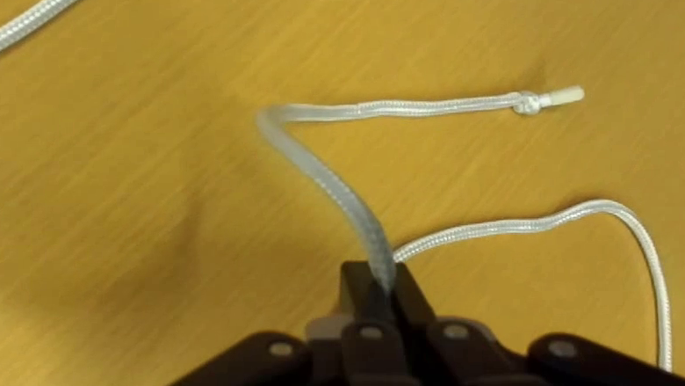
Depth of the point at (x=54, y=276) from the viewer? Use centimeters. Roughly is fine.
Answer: Roughly 21 cm
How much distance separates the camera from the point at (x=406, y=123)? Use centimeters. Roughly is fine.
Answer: Roughly 29 cm
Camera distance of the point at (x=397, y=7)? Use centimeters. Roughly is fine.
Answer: Roughly 29 cm
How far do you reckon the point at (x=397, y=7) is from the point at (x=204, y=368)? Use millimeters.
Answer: Roughly 220 mm
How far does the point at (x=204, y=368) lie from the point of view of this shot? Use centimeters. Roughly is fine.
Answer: Roughly 11 cm
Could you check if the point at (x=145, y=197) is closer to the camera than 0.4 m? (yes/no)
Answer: Yes
